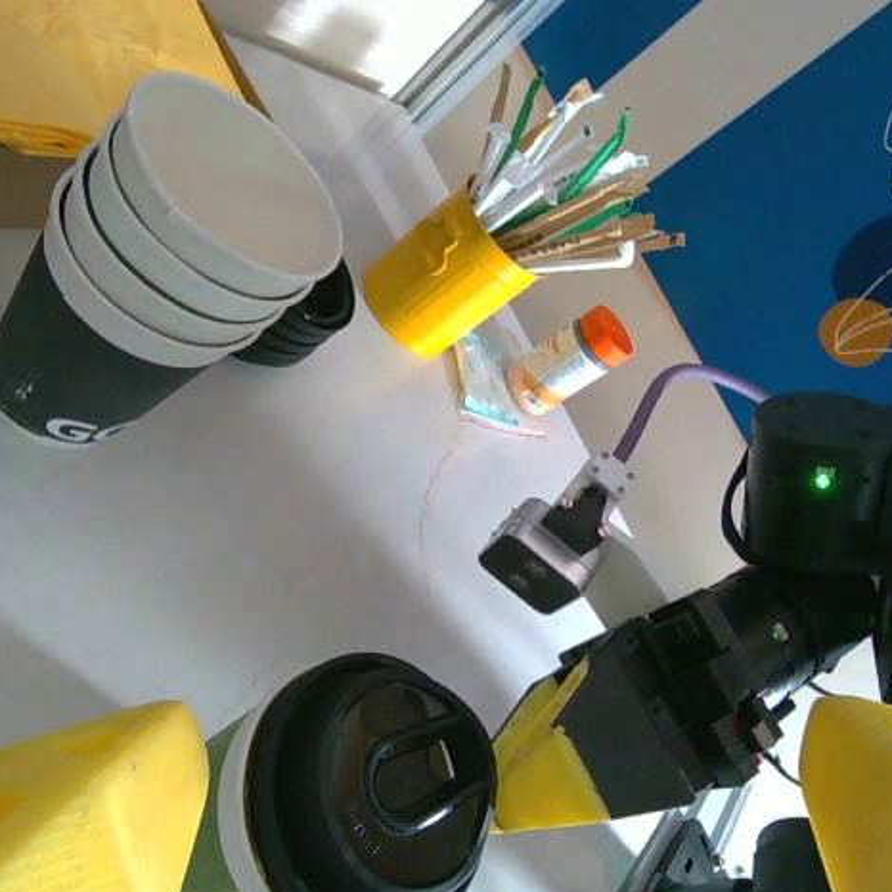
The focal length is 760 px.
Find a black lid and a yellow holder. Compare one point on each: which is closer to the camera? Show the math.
Black lid: at (370, 795), depth ≈ 22.0 cm
Yellow holder: at (443, 278), depth ≈ 54.6 cm
Comparison: 22.0 < 54.6
Closer: black lid
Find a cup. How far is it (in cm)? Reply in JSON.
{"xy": [77, 368], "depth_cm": 28.8}
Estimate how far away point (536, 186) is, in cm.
48.3
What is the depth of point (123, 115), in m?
0.24
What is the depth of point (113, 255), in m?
0.25
